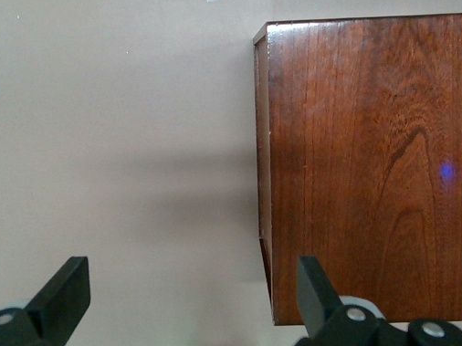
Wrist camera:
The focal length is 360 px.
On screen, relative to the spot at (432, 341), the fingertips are higher.
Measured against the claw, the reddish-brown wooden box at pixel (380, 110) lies right.
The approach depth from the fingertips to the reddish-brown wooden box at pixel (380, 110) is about 0.206 m.
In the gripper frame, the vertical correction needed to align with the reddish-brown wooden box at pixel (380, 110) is 0.065 m up.
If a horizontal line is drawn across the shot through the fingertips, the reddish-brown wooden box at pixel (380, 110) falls above it.
